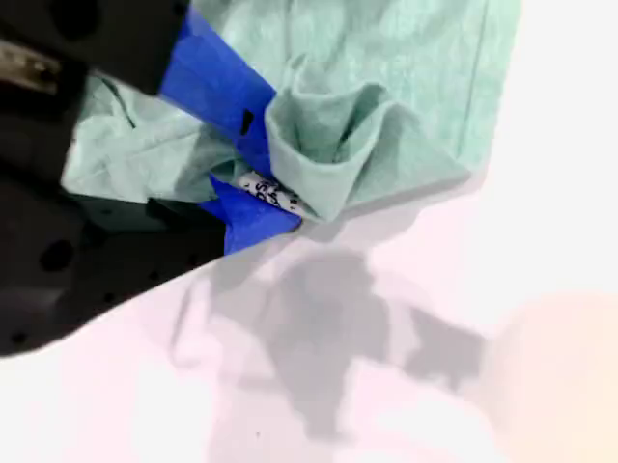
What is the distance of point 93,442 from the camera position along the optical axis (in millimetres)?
200

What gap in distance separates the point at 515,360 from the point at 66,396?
0.778 feet

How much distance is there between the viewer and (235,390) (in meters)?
0.140

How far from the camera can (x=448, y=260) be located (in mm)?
96

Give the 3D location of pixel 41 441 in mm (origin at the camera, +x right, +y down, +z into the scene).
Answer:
(-169, 128, 236)

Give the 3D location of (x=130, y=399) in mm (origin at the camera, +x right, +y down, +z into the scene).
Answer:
(-86, 78, 179)

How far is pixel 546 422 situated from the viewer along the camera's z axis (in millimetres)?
83

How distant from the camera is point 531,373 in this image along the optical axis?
85mm

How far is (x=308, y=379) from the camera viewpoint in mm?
120

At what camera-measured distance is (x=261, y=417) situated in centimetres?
13.3

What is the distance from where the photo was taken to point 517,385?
0.087 m

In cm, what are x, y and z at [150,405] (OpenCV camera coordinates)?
(-7.3, 7.7, 17.1)

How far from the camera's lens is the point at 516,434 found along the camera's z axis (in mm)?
86
